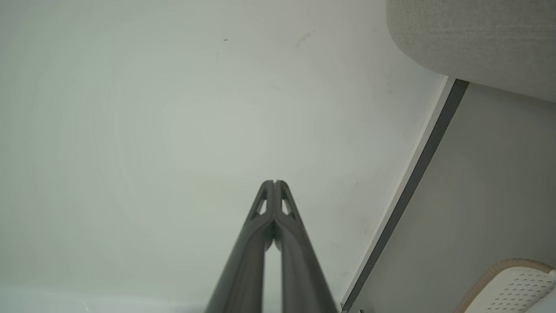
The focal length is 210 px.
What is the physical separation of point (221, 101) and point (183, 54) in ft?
0.402

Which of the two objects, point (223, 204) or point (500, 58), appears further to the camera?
point (223, 204)

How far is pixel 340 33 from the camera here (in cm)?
44.1

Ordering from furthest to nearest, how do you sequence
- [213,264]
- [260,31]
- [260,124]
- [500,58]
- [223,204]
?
[213,264], [223,204], [260,124], [260,31], [500,58]

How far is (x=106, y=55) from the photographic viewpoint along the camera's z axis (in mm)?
446

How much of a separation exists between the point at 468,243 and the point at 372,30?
0.526 metres

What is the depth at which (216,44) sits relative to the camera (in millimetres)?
445

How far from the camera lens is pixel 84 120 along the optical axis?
513 mm

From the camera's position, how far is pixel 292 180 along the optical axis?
61.0 centimetres

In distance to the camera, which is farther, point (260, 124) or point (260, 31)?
point (260, 124)

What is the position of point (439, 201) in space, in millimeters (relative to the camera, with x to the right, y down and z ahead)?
(445, 75, 574)

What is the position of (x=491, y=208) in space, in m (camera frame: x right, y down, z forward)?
(0.458, 0.074, 0.436)

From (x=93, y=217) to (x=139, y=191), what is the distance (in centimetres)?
20.7

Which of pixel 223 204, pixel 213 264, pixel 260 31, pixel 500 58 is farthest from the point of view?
pixel 213 264

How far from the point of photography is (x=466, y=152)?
50.4 centimetres

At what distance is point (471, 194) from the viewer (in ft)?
1.586

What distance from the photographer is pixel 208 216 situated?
2.201ft

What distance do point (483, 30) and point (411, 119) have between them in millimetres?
394

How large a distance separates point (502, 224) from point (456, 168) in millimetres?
167

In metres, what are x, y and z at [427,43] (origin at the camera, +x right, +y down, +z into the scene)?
(0.186, -0.161, 0.254)

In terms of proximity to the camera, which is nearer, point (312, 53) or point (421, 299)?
point (312, 53)

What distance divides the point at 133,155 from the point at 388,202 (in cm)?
75.3

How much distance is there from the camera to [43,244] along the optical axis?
0.712m
